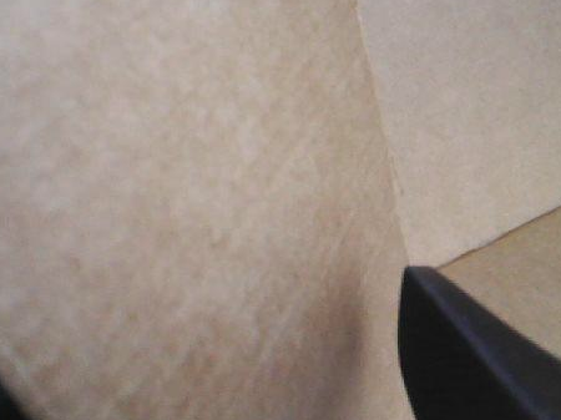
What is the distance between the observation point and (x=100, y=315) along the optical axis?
0.241 feet

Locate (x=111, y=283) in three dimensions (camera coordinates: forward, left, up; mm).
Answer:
(75, 21, -9)

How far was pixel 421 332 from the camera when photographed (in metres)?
0.109

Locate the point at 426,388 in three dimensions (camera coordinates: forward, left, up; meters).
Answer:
(0.109, -0.024, -0.030)

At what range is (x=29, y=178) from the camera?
0.065m

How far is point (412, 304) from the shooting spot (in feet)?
0.370

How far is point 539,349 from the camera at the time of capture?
0.091 meters

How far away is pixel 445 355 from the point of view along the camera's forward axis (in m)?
0.099

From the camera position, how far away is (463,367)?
0.093m

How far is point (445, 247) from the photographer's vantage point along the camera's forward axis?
0.220 metres

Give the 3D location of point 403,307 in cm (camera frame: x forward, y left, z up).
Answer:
(11.8, -2.3, -1.8)

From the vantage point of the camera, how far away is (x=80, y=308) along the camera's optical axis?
71 millimetres
